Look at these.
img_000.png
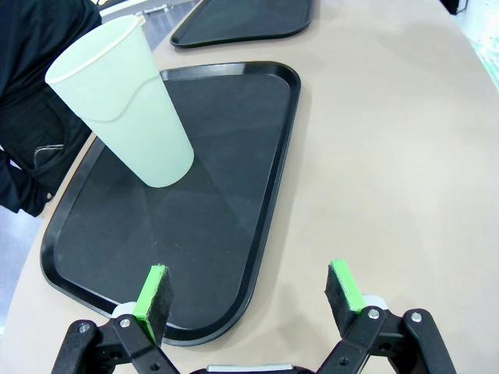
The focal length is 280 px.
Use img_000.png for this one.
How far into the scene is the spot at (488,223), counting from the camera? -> The camera is separated from the spot at (488,223) by 0.187 meters.
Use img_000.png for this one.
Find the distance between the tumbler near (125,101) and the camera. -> The distance between the lens and the tumbler near (125,101) is 0.189 meters.
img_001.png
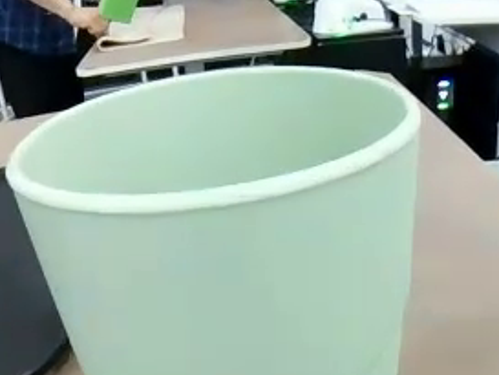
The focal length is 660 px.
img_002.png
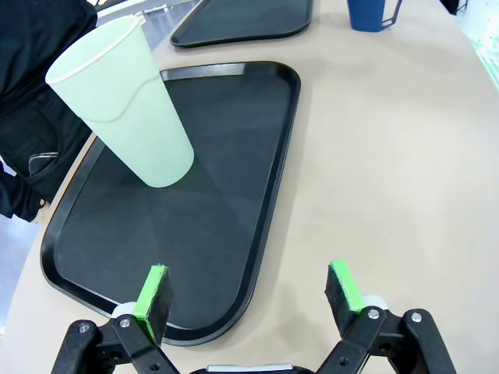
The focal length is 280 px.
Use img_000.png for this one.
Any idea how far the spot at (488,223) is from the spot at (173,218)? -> The spot at (488,223) and the spot at (173,218) sit about 0.296 meters from each other.
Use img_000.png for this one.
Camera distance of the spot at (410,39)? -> The range from the camera to the spot at (410,39) is 0.354 meters.
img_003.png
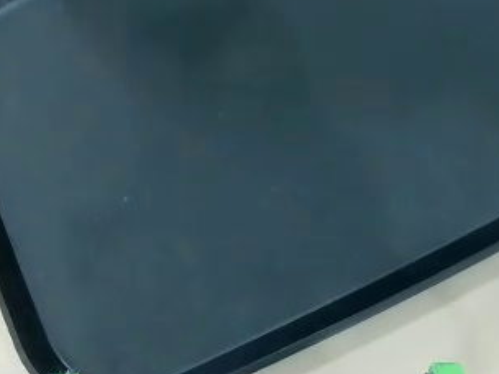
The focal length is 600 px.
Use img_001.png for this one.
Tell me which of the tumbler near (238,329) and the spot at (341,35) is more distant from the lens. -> Of the tumbler near (238,329) and the spot at (341,35), the one with the larger depth is the spot at (341,35).
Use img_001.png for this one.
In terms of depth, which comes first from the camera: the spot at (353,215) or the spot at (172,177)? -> Between the spot at (353,215) and the spot at (172,177), the one closer to the camera is the spot at (353,215).
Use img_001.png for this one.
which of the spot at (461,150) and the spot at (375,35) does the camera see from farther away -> Between the spot at (461,150) and the spot at (375,35), the greater distance from the camera belongs to the spot at (375,35).
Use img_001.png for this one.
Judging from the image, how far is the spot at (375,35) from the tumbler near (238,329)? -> In the real scene, the spot at (375,35) and the tumbler near (238,329) are separated by 1.650 meters, point to point.
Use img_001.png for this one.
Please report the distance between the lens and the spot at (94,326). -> In camera coordinates, the spot at (94,326) has a depth of 0.119 meters.
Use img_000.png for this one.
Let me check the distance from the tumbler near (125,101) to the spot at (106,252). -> The straight-line distance between the tumbler near (125,101) and the spot at (106,252) is 0.152 meters.
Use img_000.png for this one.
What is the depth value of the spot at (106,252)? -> The estimated depth of the spot at (106,252) from the camera is 0.254 meters.
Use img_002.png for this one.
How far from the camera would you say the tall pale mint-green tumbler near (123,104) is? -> The camera is separated from the tall pale mint-green tumbler near (123,104) by 0.190 meters.
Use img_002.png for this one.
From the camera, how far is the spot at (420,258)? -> The estimated depth of the spot at (420,258) from the camera is 0.191 meters.
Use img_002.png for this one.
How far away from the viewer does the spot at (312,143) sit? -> The spot at (312,143) lies at roughly 0.275 meters from the camera.
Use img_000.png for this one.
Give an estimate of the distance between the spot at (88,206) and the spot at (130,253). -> Between the spot at (88,206) and the spot at (130,253), the distance is 0.097 meters.
